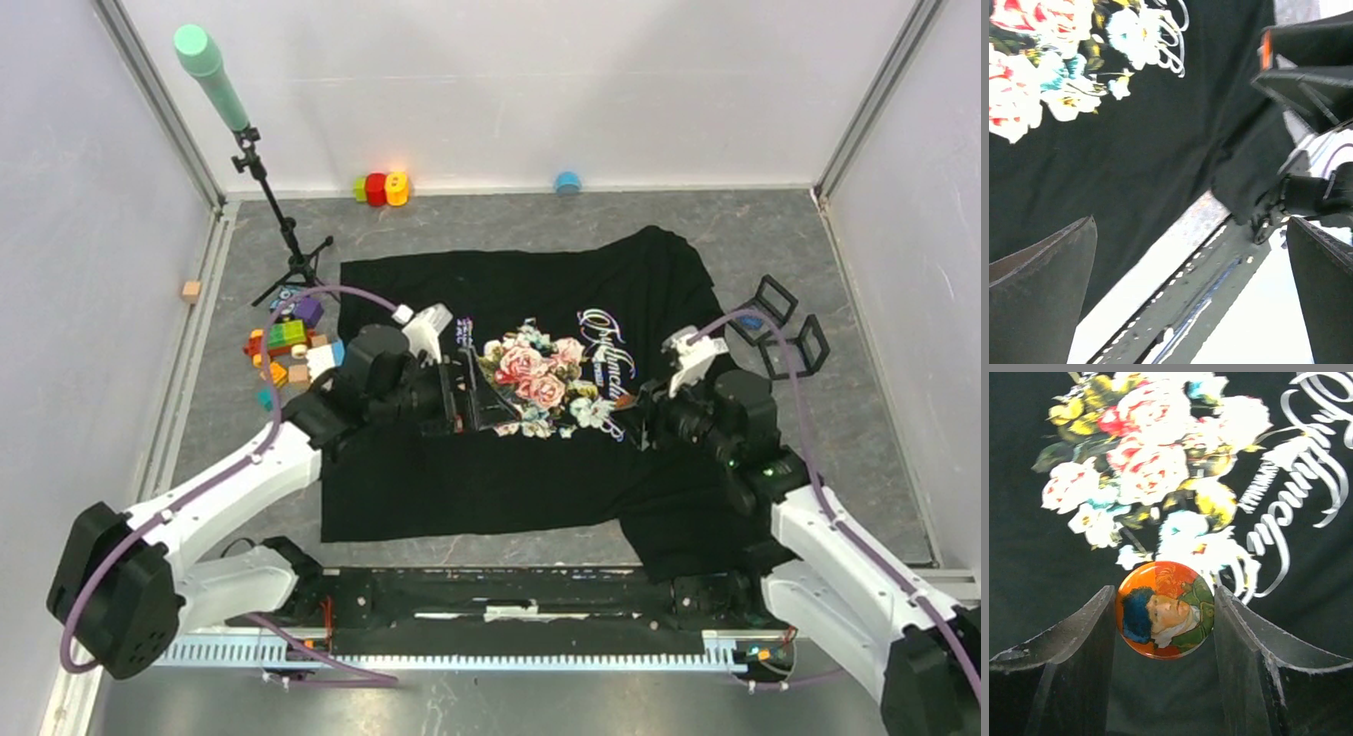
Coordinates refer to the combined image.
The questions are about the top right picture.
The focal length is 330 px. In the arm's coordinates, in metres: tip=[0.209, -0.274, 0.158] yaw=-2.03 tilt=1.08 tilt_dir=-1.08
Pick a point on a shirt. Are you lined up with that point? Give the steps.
Shirt: at (1096, 136)
Going straight down, the gripper lands at: (1050, 198)
Gap right in the image ≈ 0.040 m
Gap up in the image ≈ 0.048 m
Image right, in the arm's axes = (cos(yaw), sin(yaw)) = (cos(-2.03), sin(-2.03)) = (-0.443, -0.896)
Image up, in the arm's axes = (-sin(yaw), cos(yaw)) = (0.896, -0.443)
Move = gap right × image right + gap up × image up = 0.040 × (-0.443, -0.896) + 0.048 × (0.896, -0.443) = (0.025, -0.057) m
Target = tip + move = (0.209, -0.274) + (0.025, -0.057) = (0.234, -0.331) m
Length of the move = √(0.025² + (-0.057)²) = 0.062 m
Lined up (within 0.02 m)? 0.062 ≥ 0.02, so no
